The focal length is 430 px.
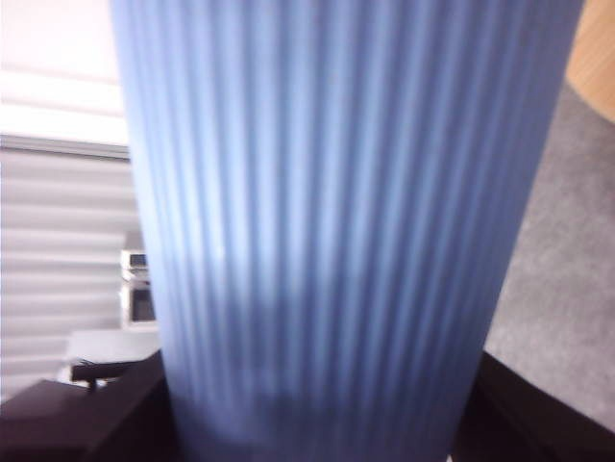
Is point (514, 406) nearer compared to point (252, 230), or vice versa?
point (252, 230)

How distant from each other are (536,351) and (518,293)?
0.028 meters

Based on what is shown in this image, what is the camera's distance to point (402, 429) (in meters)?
0.066

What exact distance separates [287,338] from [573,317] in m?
0.171

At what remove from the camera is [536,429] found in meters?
0.069

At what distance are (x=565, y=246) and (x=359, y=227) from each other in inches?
6.75

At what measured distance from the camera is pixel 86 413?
7.0 centimetres

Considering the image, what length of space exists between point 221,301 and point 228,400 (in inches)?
0.66

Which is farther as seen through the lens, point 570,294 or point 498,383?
point 570,294

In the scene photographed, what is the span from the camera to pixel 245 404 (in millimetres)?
61

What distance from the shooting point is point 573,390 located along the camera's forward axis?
0.181 metres

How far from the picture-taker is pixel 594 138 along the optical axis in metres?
0.176

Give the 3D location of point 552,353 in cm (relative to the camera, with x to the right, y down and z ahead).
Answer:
(10.3, 5.4, 19.1)

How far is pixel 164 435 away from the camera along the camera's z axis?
70mm

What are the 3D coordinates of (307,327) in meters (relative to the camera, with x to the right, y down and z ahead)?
(-0.001, 0.012, 0.054)

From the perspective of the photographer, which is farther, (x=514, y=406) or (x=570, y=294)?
(x=570, y=294)

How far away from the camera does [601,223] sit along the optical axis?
0.172 meters

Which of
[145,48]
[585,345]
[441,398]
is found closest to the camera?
[145,48]

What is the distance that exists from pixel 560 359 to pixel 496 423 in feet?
0.451

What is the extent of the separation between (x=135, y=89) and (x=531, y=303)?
200 millimetres

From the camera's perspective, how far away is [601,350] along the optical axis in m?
0.171

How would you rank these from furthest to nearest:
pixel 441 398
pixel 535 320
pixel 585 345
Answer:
1. pixel 535 320
2. pixel 585 345
3. pixel 441 398

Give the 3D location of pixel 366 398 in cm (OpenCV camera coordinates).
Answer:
(0.7, 2.3, 6.0)
